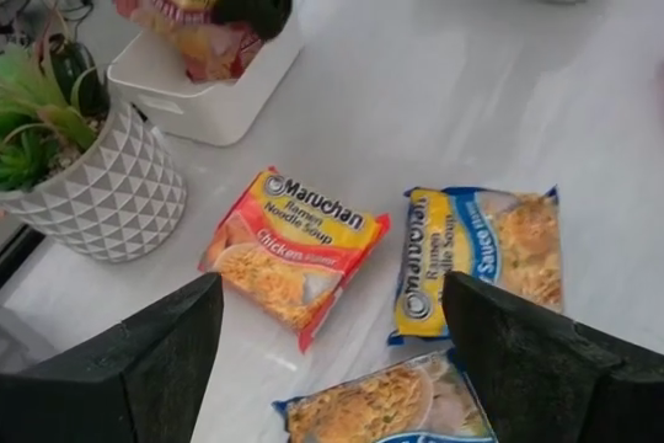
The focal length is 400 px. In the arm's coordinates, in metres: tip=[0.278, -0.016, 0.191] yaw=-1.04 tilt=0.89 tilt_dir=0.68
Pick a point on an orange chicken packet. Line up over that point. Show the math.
Orange chicken packet: pixel (294, 252)
Where the gripper would land: (368, 387)
Gap right in the picture ≈ -0.050 m
Gap up in the picture ≈ 0.102 m
Picture right, in the arm's axes = (cos(yaw), sin(yaw)) = (cos(-1.04), sin(-1.04)) = (0.506, -0.862)
Picture up, in the arm's axes = (-sin(yaw), cos(yaw)) = (0.862, 0.506)
Move = gap right × picture right + gap up × picture up = -0.050 × (0.506, -0.862) + 0.102 × (0.862, 0.506) = (0.063, 0.095) m
Goal = tip + move = (0.278, -0.016) + (0.063, 0.095) = (0.341, 0.079) m
Length of the move = √(0.063² + 0.095²) = 0.114 m
Lined up to begin with (within 0.02 m)? 0.114 ≥ 0.02, so no
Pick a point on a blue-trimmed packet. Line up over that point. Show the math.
Blue-trimmed packet: pixel (386, 406)
Where the gripper would land: (368, 387)
Gap right in the picture ≈ 0.010 m
Gap up in the picture ≈ -0.012 m
Picture right, in the arm's axes = (cos(yaw), sin(yaw)) = (cos(-1.04), sin(-1.04)) = (0.506, -0.862)
Picture up, in the arm's axes = (-sin(yaw), cos(yaw)) = (0.862, 0.506)
Move = gap right × picture right + gap up × picture up = 0.010 × (0.506, -0.862) + (-0.012) × (0.862, 0.506) = (-0.005, -0.015) m
Goal = tip + move = (0.278, -0.016) + (-0.005, -0.015) = (0.273, -0.031) m
Length of the move = √((-0.005)² + (-0.015)²) = 0.016 m
Lined up to begin with (within 0.02 m)? 0.016 < 0.02, so yes
